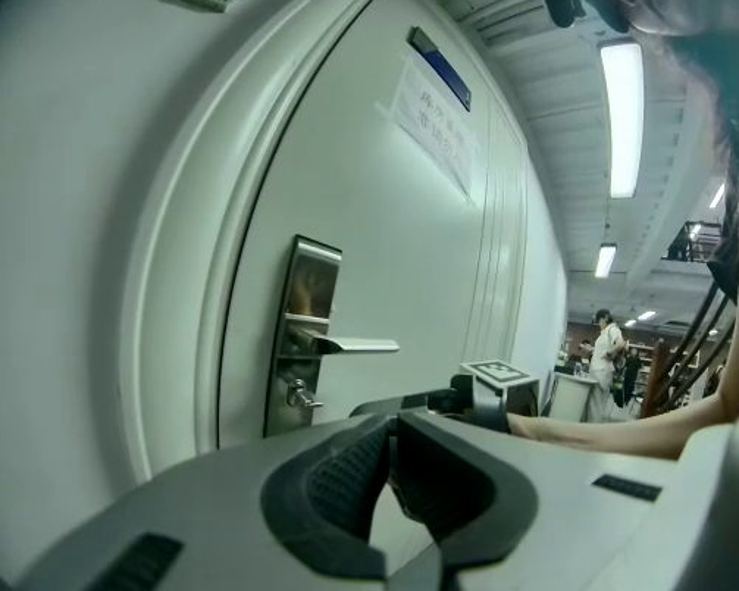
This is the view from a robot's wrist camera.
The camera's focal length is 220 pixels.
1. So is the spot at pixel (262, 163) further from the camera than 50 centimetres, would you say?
no
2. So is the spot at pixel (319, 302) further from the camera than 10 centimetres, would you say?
yes
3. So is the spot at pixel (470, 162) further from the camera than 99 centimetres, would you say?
no
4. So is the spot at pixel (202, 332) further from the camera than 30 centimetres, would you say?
no
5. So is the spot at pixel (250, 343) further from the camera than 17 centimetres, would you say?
yes
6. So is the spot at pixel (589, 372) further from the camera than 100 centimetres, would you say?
yes
